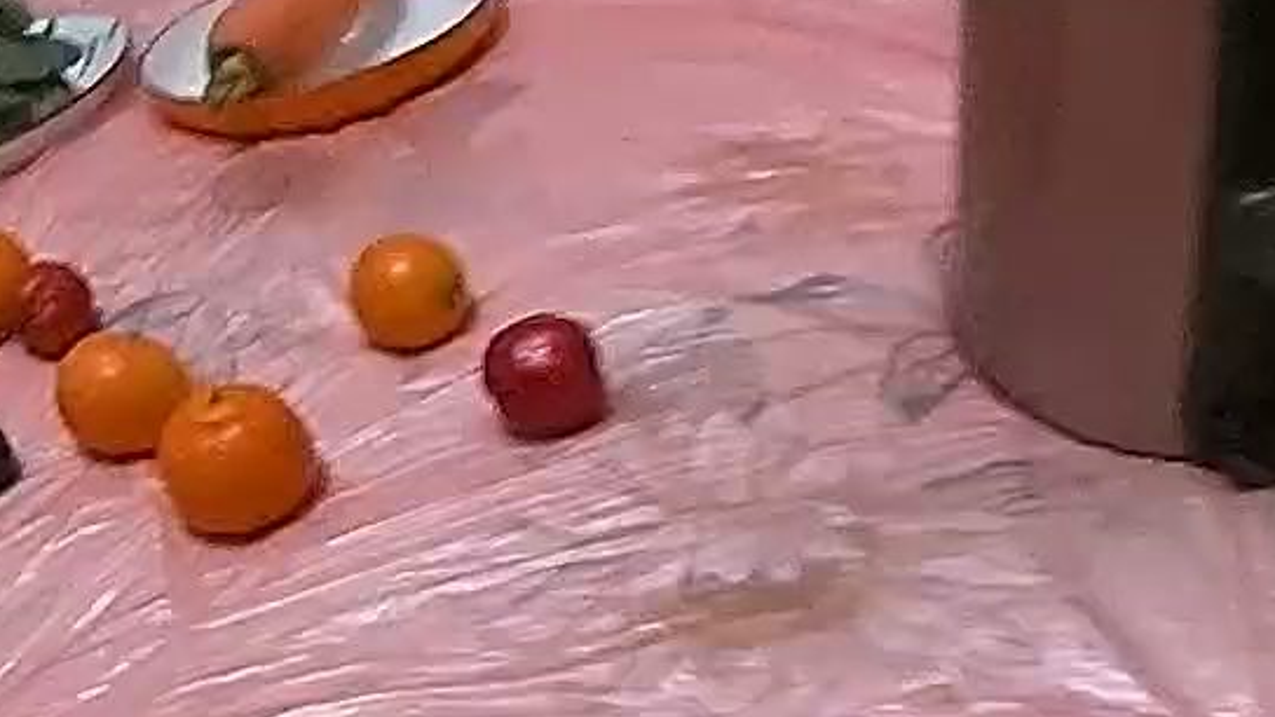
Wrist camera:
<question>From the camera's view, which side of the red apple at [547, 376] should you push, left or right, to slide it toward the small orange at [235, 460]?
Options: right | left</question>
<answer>right</answer>
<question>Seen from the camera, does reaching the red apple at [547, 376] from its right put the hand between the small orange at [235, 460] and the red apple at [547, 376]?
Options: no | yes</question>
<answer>no</answer>
